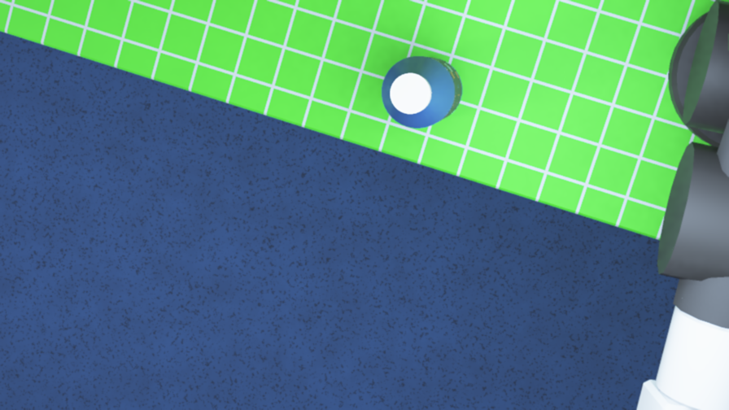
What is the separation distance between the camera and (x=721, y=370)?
855 millimetres

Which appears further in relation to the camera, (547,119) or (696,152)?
(547,119)

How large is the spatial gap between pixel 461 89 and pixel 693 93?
214 mm

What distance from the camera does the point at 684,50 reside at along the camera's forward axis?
3.314ft

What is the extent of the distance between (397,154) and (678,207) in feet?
1.002

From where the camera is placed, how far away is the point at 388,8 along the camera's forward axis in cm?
107.6

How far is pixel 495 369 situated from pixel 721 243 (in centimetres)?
102.5

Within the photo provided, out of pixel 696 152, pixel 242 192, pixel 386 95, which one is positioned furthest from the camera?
pixel 242 192

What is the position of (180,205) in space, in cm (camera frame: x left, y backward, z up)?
(28.8, -186.5, -0.1)

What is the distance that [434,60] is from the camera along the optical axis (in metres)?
0.949

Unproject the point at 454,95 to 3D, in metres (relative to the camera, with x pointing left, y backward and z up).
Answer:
(-0.073, -0.965, 0.089)

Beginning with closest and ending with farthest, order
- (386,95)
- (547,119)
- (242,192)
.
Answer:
(386,95) < (547,119) < (242,192)

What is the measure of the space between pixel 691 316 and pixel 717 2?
9.66 inches

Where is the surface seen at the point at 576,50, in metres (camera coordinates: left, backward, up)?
(-0.188, -1.057, 0.138)

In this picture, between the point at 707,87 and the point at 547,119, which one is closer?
the point at 707,87

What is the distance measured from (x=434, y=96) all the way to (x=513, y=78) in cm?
16.7

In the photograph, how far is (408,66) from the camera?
3.069 feet

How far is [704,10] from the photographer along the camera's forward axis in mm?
1038

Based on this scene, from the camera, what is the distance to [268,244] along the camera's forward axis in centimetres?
185.2

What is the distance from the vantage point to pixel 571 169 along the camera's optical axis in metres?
1.069

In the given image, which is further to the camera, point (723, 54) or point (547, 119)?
point (547, 119)

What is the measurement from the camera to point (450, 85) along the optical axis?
0.946 metres

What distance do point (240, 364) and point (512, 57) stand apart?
0.958 metres
